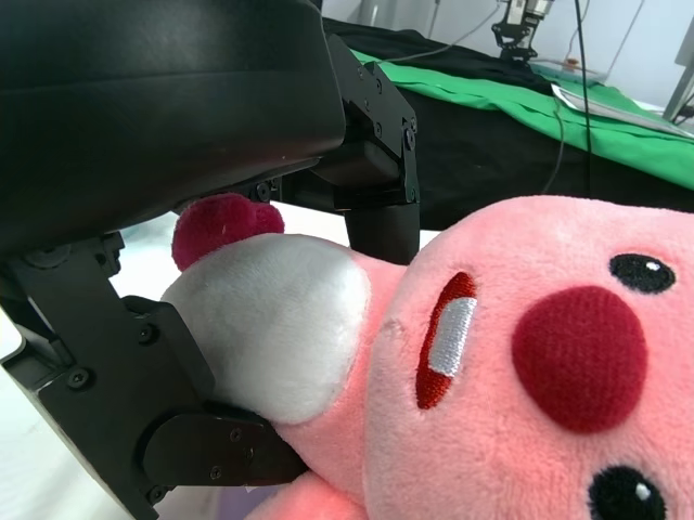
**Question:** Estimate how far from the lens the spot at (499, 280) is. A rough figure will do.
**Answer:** I'd say 3 inches.

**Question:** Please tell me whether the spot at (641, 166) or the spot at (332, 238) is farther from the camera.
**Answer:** The spot at (641, 166) is the farther one.

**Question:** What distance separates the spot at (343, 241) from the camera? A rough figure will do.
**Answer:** It's roughly 17 inches from the lens.

